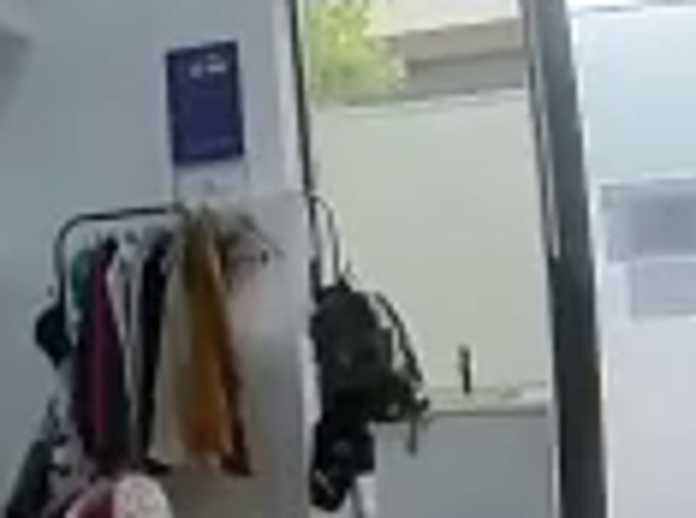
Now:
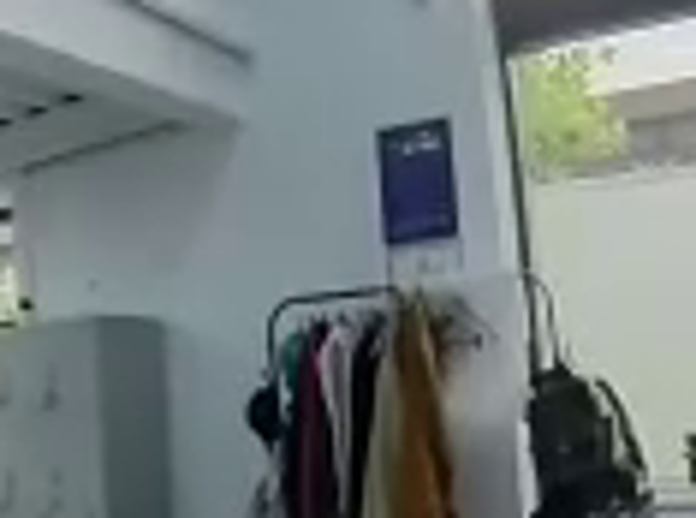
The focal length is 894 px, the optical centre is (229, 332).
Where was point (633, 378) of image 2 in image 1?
[409, 293]
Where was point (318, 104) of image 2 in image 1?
[107, 25]
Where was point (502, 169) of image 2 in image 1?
[288, 93]
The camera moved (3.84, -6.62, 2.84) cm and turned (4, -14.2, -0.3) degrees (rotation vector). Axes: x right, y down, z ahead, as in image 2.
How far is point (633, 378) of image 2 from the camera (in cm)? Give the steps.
Match in image 1: (409, 293)
Lens distortion: too large to triangulate
Depth by eye: about 311.1 cm
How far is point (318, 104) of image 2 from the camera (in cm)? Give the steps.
Match in image 1: (107, 25)
Lens distortion: too large to triangulate
Depth by eye: about 350.2 cm
